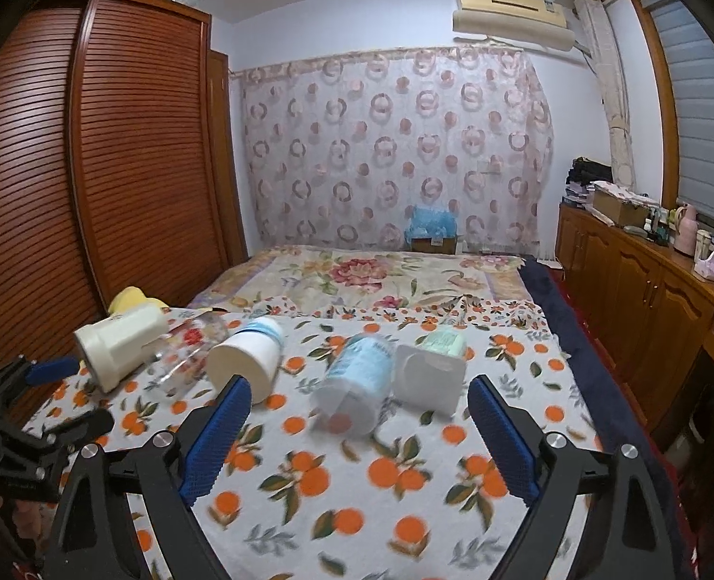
Of the two, the surface at (417, 190) and the surface at (199, 405), which one is farther back? The surface at (417, 190) is further.
Of the two, the surface at (492, 514) and the surface at (200, 73), which one is farther back? The surface at (200, 73) is further.
Of the two, the surface at (577, 425) and the surface at (408, 301), which one is farther back? The surface at (408, 301) is further.
camera to the surface at (189, 243) distance pls 1.128 meters from the camera.
Using depth, how far is the surface at (189, 243) from the surface at (577, 425)? I get 1.369 meters.
